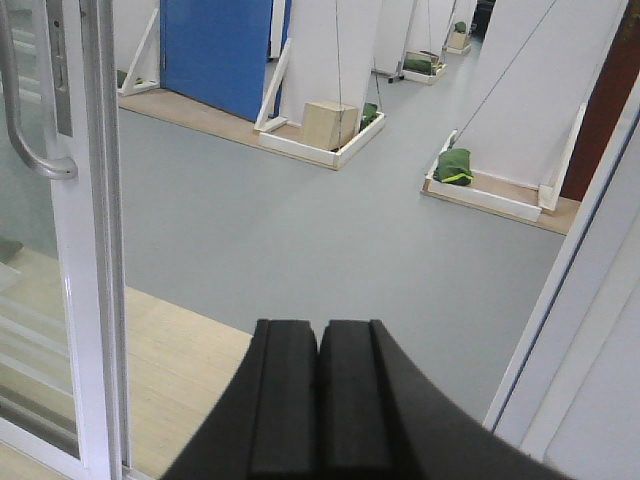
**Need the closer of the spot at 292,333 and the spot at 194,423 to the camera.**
The spot at 292,333

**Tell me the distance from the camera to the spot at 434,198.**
2.71 m

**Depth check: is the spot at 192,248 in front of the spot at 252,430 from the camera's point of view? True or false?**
False

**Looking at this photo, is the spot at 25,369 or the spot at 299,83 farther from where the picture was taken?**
The spot at 299,83

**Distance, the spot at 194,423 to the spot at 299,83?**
2.47 m

